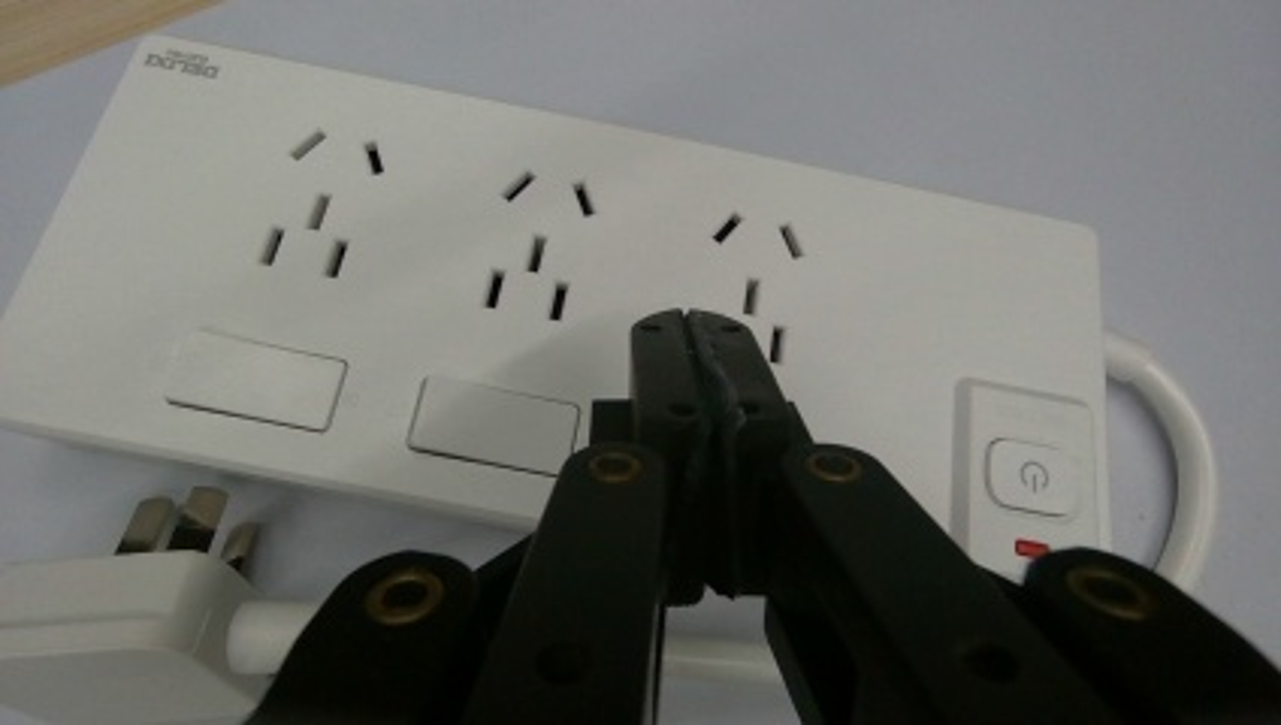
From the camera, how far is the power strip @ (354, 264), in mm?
Roughly 128 mm
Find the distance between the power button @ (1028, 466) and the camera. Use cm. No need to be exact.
Roughly 13 cm
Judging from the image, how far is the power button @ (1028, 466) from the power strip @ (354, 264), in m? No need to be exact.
Roughly 0.14 m
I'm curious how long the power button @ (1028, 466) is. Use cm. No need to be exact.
Roughly 2 cm
